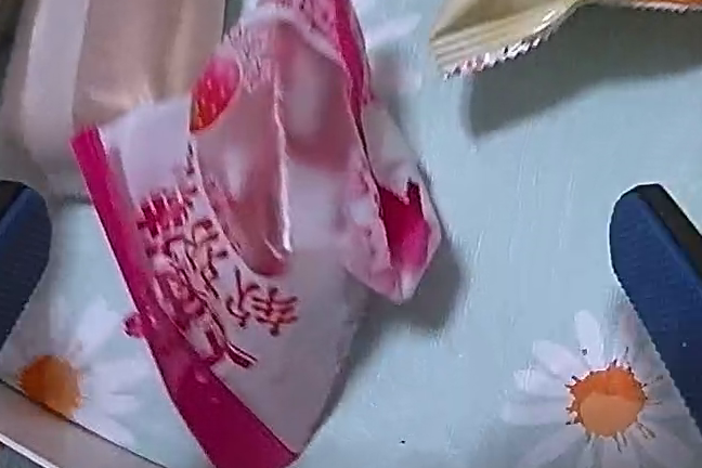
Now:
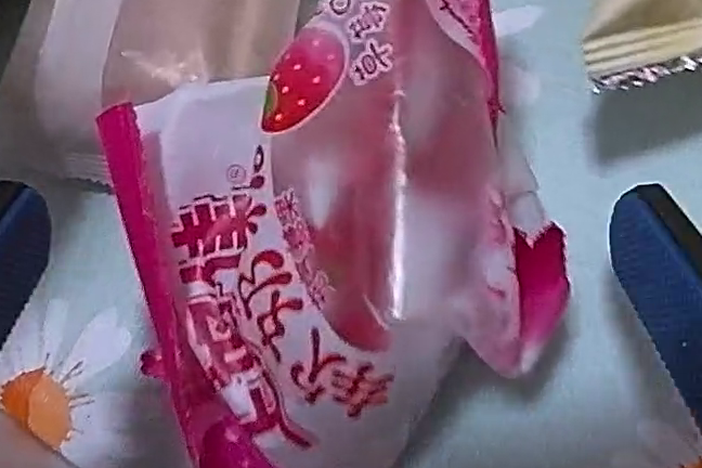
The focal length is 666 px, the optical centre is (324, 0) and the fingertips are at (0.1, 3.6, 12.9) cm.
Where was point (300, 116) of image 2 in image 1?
[213, 119]
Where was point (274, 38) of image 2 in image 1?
[200, 64]
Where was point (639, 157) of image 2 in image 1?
[509, 126]
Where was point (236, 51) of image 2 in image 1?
[173, 77]
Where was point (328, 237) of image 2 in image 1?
[240, 203]
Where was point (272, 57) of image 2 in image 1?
[195, 79]
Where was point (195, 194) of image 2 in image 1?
[151, 190]
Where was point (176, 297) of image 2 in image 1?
[144, 269]
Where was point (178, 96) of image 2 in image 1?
[130, 117]
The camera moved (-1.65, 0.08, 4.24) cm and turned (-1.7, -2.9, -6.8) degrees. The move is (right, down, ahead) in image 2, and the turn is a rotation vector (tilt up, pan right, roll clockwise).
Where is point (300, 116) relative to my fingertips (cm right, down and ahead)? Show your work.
Match in image 1: (213, 119)
Lens distortion: small
Corrected for the turn = (213, 119) rotated by (1.7, 2.9, 6.8) degrees = (236, 86)
Parallax in x = 236 - 300 = -64 px
Pixels from centre = 236 - 324 = -88 px
Depth = (focal length · move right - pixels from centre · move ahead) / parallax = (666 · (-1.65) - (-88) · 4.24) / (-64) = (-1098.9 - (-373.12)) / (-64) = -725.78 / (-64) = 11.3 cm
Right of the camera = (x - centre x) · depth / focal length = (300 - 324) · 11.3 / 666 = -0.4 cm
Down from the camera = (y - centre y) · depth / focal length = (116 - 0) · 11.3 / 666 = 2.0 cm
Offset = (right, down, depth) - fingertips = (-0.4, 2.0, 11.3) - (0.1, 3.6, 12.9) = (-0.5, -1.6, -1.6) cm
Between the fingers? no
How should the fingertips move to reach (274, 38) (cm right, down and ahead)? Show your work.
Match in image 1: (200, 64)
Lens distortion: small
Corrected for the turn = (200, 64) rotated by (1.7, 2.9, 6.8) degrees = (229, 31)
Parallax in x = 229 - 274 = -45 px
Pixels from centre = 229 - 324 = -95 px
Depth = (focal length · move right - pixels from centre · move ahead) / parallax = (666 · (-1.65) - (-95) · 4.24) / (-45) = (-1098.9 - (-402.8)) / (-45) = -696.1 / (-45) = 15.5 cm
Right of the camera = (x - centre x) · depth / focal length = (274 - 324) · 15.5 / 666 = -1.2 cm
Down from the camera = (y - centre y) · depth / focal length = (38 - 0) · 15.5 / 666 = 0.9 cm
Offset = (right, down, depth) - fingertips = (-1.2, 0.9, 15.5) - (0.1, 3.6, 12.9) = (-1.3, -2.7, 2.6) cm
Between the fingers? no
